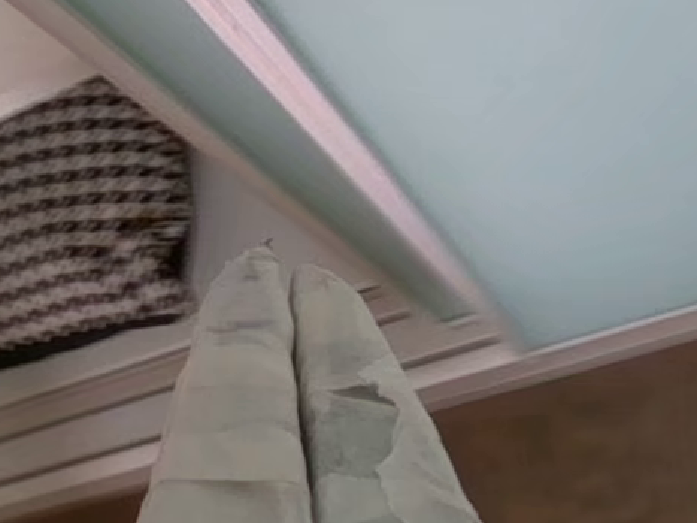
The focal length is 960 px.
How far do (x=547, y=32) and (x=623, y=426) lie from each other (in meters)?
0.593

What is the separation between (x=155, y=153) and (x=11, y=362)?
23.3 cm

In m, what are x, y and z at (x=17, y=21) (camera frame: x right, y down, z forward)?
(-0.136, -0.099, 0.390)

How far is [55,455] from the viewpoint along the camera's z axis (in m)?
0.869

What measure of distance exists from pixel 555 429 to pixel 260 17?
660 millimetres

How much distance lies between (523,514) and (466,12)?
24.93 inches

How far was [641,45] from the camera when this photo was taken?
307 mm

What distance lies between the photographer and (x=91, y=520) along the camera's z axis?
920 mm

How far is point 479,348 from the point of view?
79.5 cm

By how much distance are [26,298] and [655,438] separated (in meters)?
0.526

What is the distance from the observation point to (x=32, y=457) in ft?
2.869

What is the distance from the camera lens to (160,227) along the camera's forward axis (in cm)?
76.3

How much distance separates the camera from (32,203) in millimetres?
773

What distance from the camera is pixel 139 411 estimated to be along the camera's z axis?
2.802ft

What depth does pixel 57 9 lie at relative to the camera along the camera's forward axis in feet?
0.834

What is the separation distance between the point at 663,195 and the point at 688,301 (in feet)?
0.933

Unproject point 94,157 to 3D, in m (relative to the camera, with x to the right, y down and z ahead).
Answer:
(-0.207, -0.085, 0.779)

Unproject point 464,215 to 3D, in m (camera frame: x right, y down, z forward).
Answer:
(0.047, -0.018, 0.416)
